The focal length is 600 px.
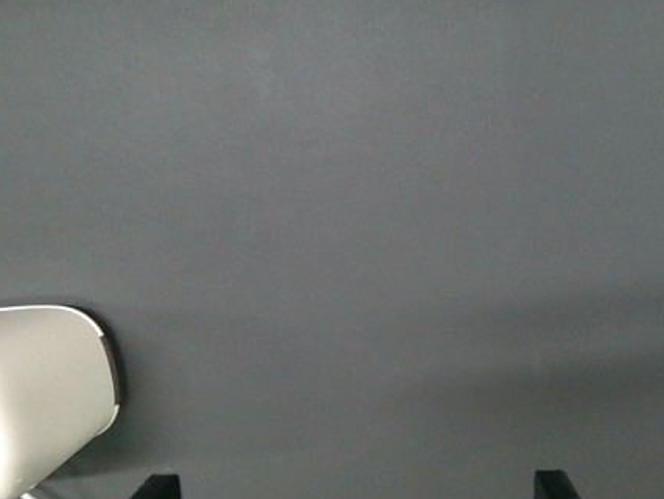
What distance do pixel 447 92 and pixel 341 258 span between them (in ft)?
0.576

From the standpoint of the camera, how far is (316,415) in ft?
1.933

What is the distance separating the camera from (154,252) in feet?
1.926

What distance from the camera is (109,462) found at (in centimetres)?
63.0

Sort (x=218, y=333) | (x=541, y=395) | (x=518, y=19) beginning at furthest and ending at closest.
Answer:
1. (x=218, y=333)
2. (x=541, y=395)
3. (x=518, y=19)

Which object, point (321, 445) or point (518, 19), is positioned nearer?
point (518, 19)

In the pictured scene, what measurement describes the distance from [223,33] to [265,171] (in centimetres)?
12.3

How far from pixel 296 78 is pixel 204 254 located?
181 millimetres

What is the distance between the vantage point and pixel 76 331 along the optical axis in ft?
1.864

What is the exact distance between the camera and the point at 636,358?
0.533m

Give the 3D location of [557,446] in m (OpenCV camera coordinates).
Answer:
(0.219, 0.192, 0.557)

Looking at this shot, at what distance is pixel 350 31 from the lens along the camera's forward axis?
530 millimetres

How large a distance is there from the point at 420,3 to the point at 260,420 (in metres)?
0.413

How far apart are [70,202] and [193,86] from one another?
16.1 cm

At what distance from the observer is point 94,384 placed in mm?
559

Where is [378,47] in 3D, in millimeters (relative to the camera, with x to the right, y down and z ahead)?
(41, -174, 528)

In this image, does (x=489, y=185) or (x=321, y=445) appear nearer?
(x=489, y=185)

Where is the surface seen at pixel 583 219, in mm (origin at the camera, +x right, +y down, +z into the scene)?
(226, -27, 522)

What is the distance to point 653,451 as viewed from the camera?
0.543 m

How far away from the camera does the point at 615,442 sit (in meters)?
0.548

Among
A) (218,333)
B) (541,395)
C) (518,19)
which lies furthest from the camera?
(218,333)

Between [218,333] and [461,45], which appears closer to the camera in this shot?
[461,45]

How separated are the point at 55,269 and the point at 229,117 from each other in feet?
0.740
